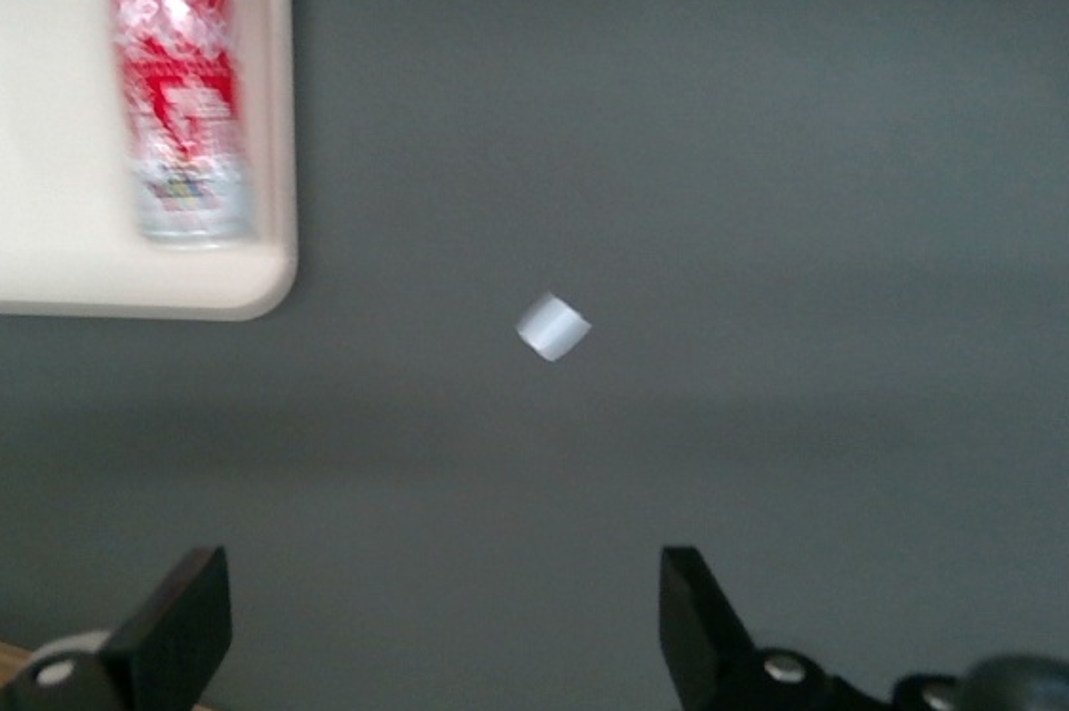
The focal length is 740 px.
Depth-wise, which is further back, the small pale scrap near (552, 329) or the bottle near (177, 52)?
Answer: The small pale scrap.
teleop here, will the small pale scrap near (552, 329) fit between the pads at 2 centimeters open? (yes/no)
Answer: No.
